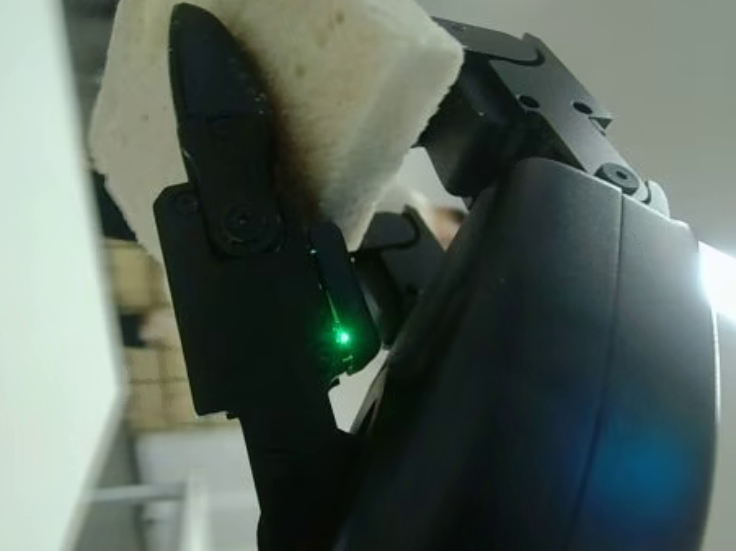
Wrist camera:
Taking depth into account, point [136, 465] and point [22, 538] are 3.702 m apart.
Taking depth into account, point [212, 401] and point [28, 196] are 0.459 m apart.
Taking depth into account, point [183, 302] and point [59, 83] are 0.548 m apart.
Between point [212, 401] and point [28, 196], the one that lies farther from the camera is point [28, 196].
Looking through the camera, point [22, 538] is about 0.405 m away.
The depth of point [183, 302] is 0.073 m.
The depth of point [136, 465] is 3.612 m.
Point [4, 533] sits 0.377 m from the camera.
